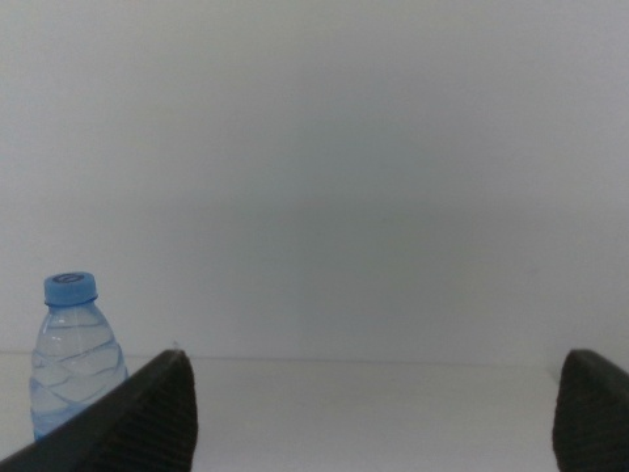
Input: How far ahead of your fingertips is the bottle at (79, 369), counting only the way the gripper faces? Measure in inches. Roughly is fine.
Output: Approx. 9 in.
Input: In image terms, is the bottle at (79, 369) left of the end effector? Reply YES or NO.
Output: YES
